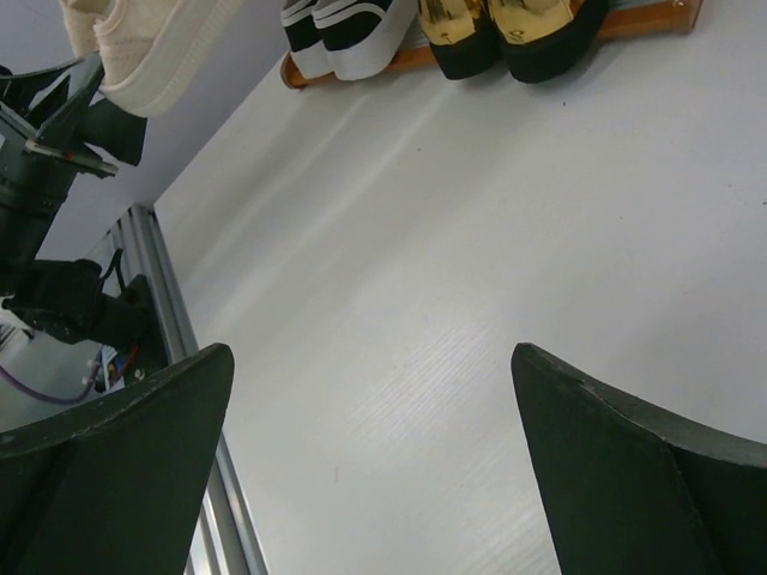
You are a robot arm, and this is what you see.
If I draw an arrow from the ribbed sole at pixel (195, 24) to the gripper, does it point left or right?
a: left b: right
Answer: b
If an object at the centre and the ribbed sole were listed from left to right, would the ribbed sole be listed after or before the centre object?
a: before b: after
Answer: a
